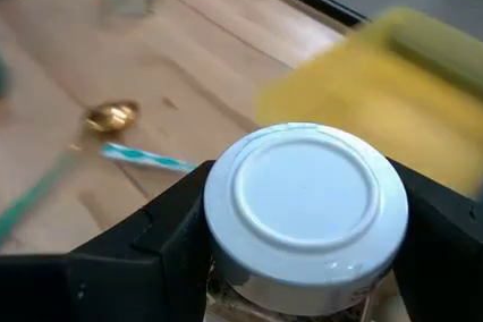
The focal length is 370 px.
> What width must the gripper clear to close on the white lid located at 306,205 in m?
about 0.043 meters
